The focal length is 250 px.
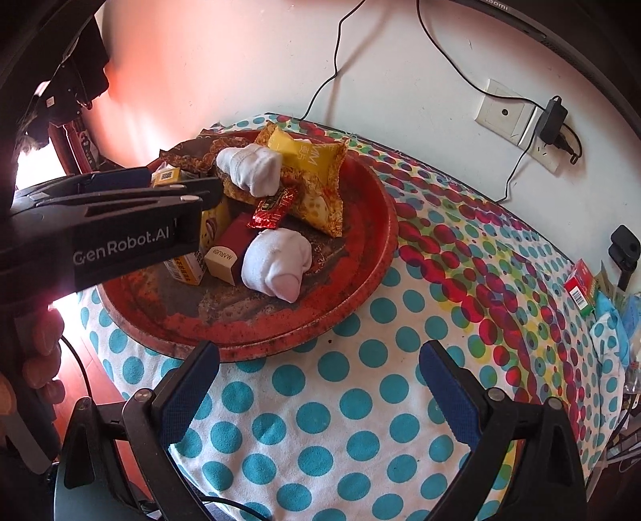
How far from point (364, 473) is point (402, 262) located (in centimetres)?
20.3

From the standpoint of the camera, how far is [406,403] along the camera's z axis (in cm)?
16.7

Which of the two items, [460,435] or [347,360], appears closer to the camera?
[460,435]

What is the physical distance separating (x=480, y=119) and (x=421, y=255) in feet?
0.89

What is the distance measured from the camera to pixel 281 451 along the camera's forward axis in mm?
141

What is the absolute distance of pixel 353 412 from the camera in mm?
162

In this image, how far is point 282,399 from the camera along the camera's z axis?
0.16 meters

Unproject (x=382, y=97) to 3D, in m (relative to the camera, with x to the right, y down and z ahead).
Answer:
(0.111, -0.307, 0.349)

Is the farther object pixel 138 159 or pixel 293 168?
pixel 138 159

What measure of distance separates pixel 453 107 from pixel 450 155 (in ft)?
0.30

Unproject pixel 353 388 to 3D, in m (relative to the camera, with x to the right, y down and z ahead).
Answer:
(0.026, 0.090, 0.174)

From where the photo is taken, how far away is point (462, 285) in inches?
9.41

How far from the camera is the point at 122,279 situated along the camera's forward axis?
0.20 m

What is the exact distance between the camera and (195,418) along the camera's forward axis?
146 millimetres

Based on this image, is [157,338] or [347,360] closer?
[157,338]

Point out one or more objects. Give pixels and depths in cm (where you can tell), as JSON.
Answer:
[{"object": "tray", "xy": [360, 280]}, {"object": "red box", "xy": [228, 252], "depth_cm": 19.9}]

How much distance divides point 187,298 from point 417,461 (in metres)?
0.24

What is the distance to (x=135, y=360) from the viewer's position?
16.2cm
